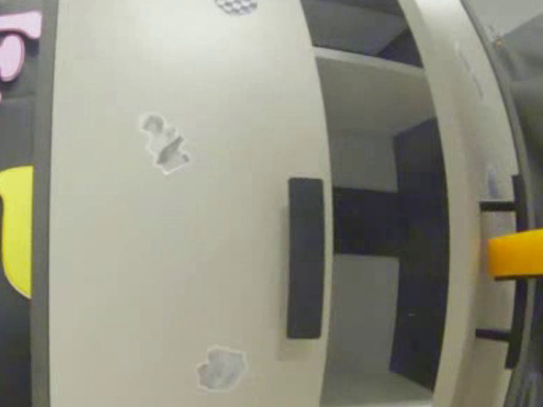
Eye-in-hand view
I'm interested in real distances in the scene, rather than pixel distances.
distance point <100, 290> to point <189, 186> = 13.5 centimeters
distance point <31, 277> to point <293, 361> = 26.3 centimeters
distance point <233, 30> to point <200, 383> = 40.7 centimeters
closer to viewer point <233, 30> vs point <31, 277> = point <31, 277>
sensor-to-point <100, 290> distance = 36.8 centimeters
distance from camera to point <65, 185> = 37.8 centimeters
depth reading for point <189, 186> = 40.5 centimeters
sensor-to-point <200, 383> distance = 37.5 centimeters
